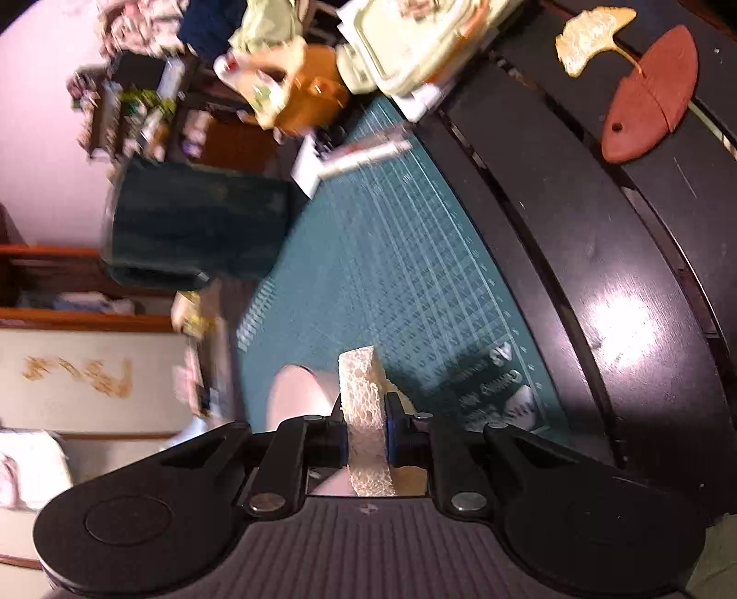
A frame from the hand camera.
(1) Tell me how far it is between pixel (562, 143) and pixel (129, 441).
(1) 116.3 cm
(2) 195.0 cm
(3) 327.0 cm
Solution: (2) 195.0 cm
(2) Which is nearest the camera out of pixel (277, 452) and pixel (129, 441)?
(1) pixel (277, 452)
(2) pixel (129, 441)
Solution: (1) pixel (277, 452)
(3) Next, the distance between pixel (211, 326) and pixel (249, 178).
(1) 35.2 cm
(2) 54.5 cm
Solution: (1) 35.2 cm
(4) How far back from the lens is pixel (249, 178)?
(1) 38.5 cm
(2) 25.6 cm
Solution: (1) 38.5 cm
(5) Find the distance between pixel (562, 143) and the camera.
(1) 50.6 cm
(2) 97.8 cm
(3) 13.6 cm
(4) 26.2 cm
Solution: (3) 13.6 cm
